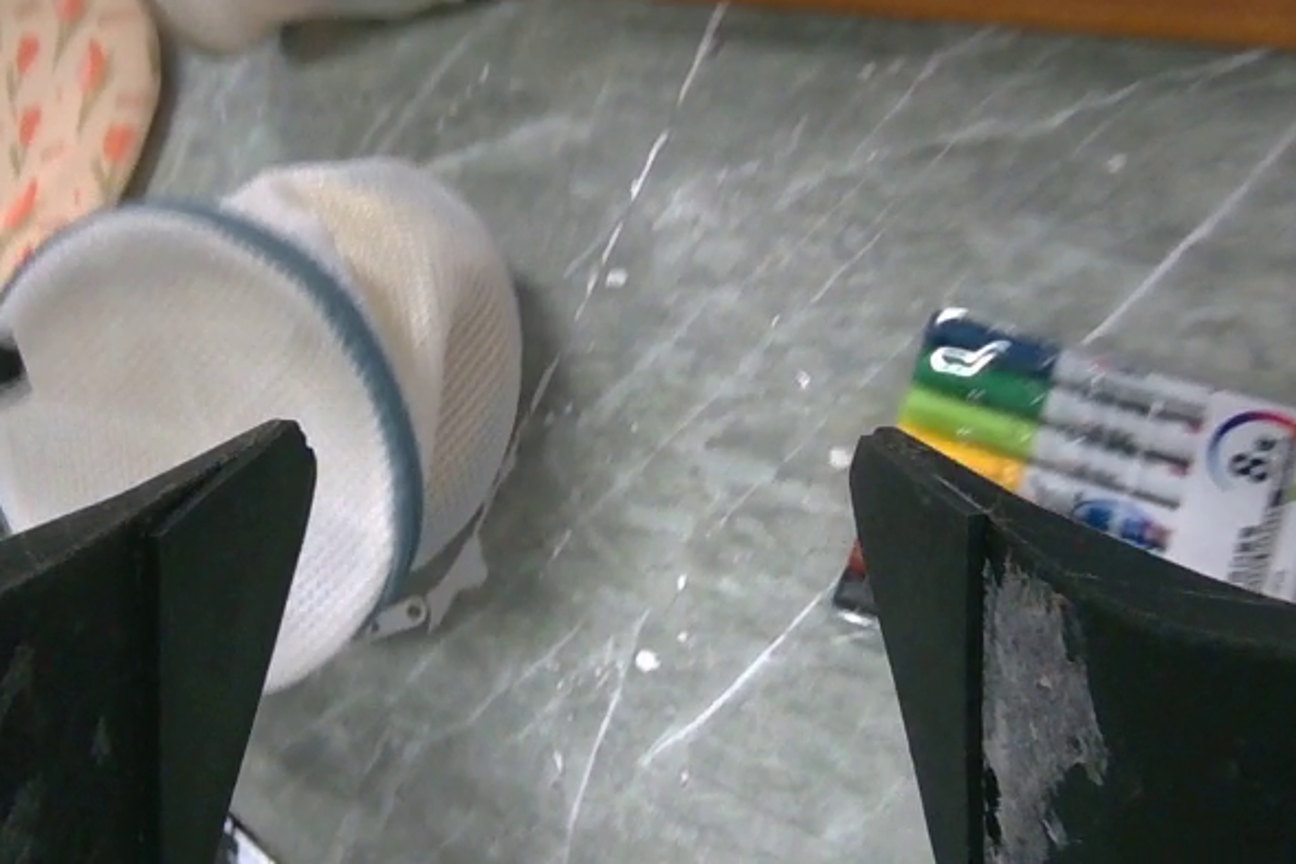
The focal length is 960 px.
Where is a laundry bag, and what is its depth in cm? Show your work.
Position in the image: (304, 302)
Edges: (46, 244), (478, 511)
Apparent size = sqrt((478 - 46)^2 + (511 - 244)^2) = 508 px
True size: about 15.9 cm
Depth = focal length * true size / apparent size = 960 * 15.9 / 508 = 30.0 cm
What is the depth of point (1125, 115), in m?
0.31
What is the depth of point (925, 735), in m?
0.12
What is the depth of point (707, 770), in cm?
30.6
